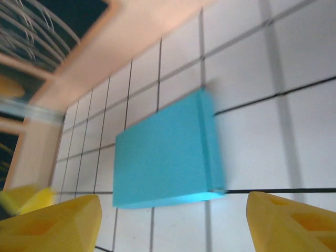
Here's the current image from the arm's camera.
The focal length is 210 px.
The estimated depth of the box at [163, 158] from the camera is 288 mm.
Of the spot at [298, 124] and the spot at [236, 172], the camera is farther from the spot at [236, 172].
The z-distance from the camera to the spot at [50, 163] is 769 mm.
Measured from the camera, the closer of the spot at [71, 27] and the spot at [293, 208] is the spot at [293, 208].
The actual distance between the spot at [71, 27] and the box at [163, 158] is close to 323 mm.
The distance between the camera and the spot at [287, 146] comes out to 206 mm.
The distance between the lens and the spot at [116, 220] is 374 mm.
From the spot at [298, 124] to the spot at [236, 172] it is 81 mm.
